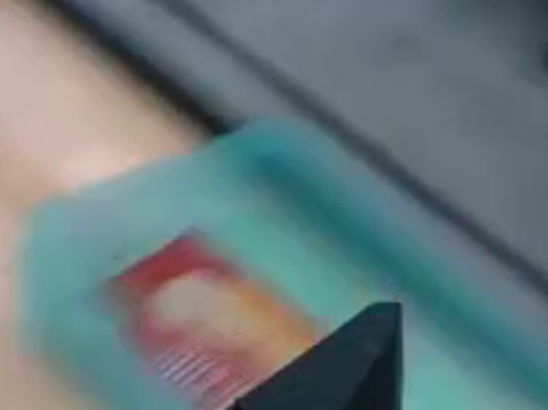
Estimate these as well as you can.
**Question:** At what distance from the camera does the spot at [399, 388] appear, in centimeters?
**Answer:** 9.4 cm

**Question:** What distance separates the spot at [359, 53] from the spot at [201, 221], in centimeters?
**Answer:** 206.1 cm

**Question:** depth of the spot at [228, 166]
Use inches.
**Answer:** 20.1 in

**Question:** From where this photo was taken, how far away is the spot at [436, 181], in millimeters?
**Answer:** 2164 mm

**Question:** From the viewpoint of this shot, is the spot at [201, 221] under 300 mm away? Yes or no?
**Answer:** No

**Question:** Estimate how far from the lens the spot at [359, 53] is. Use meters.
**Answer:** 2.487 m

